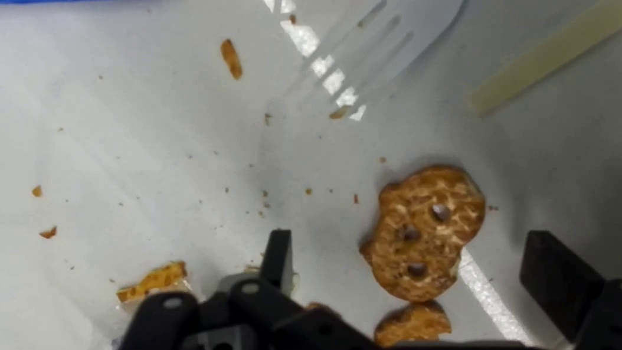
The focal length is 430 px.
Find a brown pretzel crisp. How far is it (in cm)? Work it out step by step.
Position in the image: (428, 233)
Edge pixels: (390, 294), (451, 166)
Apparent size = √((451 − 390)² + (294 − 166)²) = 142 px
True size ≈ 5.9 cm
Depth = focal length × true size ÷ apparent size = 430 × 5.9 ÷ 142 = 17.9 cm
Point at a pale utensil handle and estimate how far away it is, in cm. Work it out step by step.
Position in the image: (556, 50)
Edge pixels: (563, 25), (582, 54)
Apparent size = √((582 − 563)² + (54 − 25)²) = 35 px
True size ≈ 1.1 cm
Depth = focal length × true size ÷ apparent size = 430 × 1.1 ÷ 35 = 13.5 cm
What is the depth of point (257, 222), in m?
0.18
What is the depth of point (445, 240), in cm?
16.9
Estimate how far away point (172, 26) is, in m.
0.16
